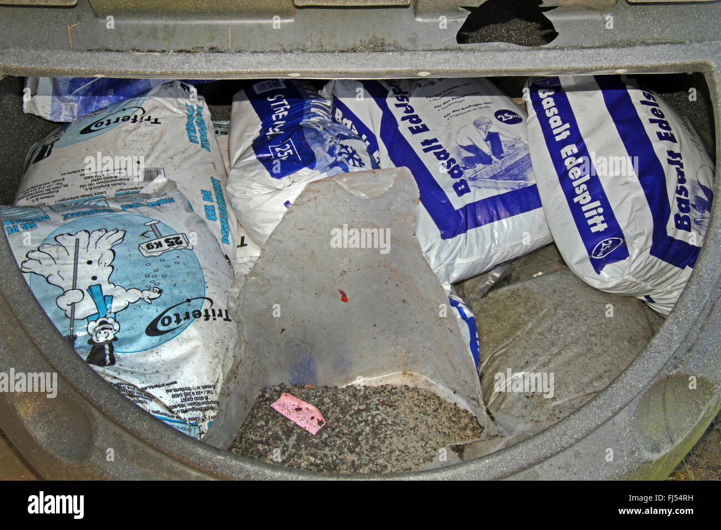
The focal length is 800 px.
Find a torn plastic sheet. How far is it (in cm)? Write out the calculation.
Location: (355, 327)
Opposite edges: (204, 440), (418, 243)
Apparent size = √((418 − 204)² + (440 − 243)²) = 291 px
Real size ≈ 46.4 cm
Distance from the camera = focal length × real size ÷ apparent size = 800 × 46.4 ÷ 291 = 127.6 cm
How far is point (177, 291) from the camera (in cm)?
123.0
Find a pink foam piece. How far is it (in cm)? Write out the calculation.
Location: (300, 412)
Opposite edges: (278, 399), (321, 426)
Apparent size = √((321 − 278)² + (426 − 399)²) = 51 px
Real size ≈ 8.4 cm
Distance from the camera = focal length × real size ÷ apparent size = 800 × 8.4 ÷ 51 = 131.8 cm
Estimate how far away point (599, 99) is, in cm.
140.2
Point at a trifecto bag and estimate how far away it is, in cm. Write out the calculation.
Location: (136, 156)
Opposite edges: (28, 154), (221, 158)
Apparent size = √((221 − 28)² + (158 − 154)²) = 193 px
Real size ≈ 35.0 cm
Distance from the camera = focal length × real size ÷ apparent size = 800 × 35.0 ÷ 193 = 145.1 cm
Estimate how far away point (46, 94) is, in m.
1.52
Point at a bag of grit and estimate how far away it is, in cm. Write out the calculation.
Location: (620, 184)
Opposite edges: (570, 78), (674, 302)
Apparent size = √((674 − 570)² + (302 − 78)²) = 247 px
Real size ≈ 42.0 cm
Distance from the camera = focal length × real size ÷ apparent size = 800 × 42.0 ÷ 247 = 136.0 cm
